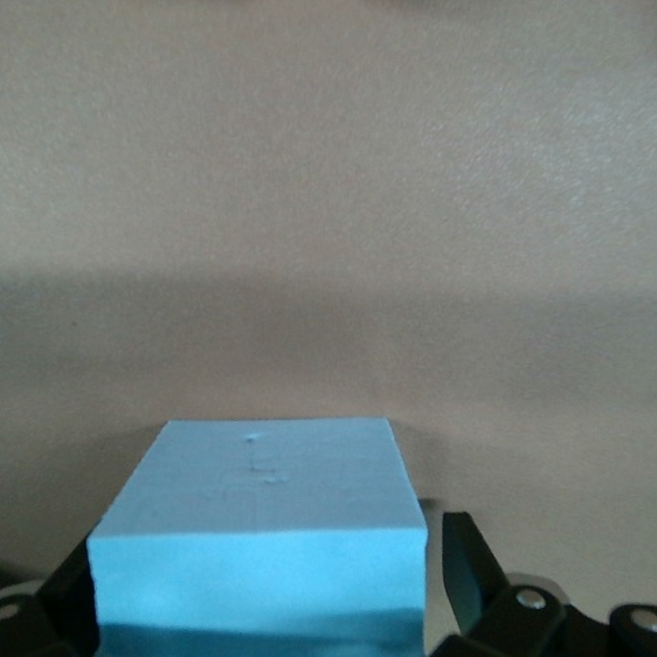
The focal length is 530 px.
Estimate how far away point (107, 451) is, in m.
0.148
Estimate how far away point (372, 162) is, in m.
0.136
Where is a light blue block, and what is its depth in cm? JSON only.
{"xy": [268, 537], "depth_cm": 9.2}
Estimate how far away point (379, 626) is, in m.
0.095
